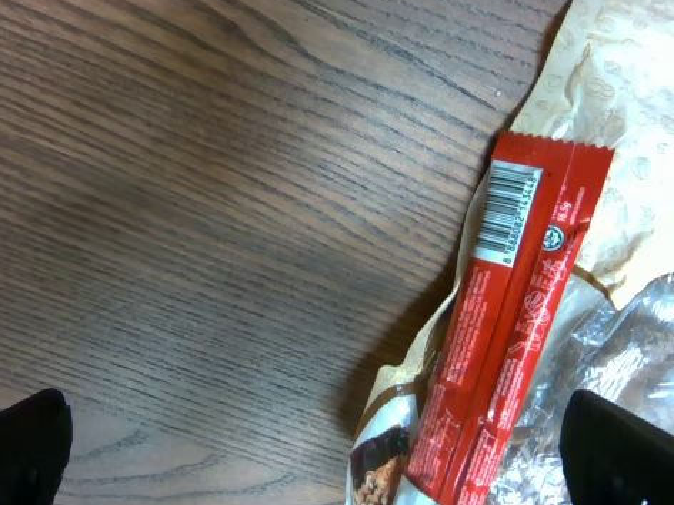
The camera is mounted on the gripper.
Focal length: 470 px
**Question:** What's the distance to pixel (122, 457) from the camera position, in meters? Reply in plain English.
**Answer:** Along the camera's viewing axis, pixel (122, 457) is 0.176 meters out.

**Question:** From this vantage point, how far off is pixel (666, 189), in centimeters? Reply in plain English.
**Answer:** The distance from the camera to pixel (666, 189) is 14.6 centimeters.

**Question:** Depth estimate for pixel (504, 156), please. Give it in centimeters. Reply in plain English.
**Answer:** Pixel (504, 156) has a depth from the camera of 15.5 centimeters.

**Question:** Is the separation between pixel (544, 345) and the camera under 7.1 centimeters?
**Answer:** No.

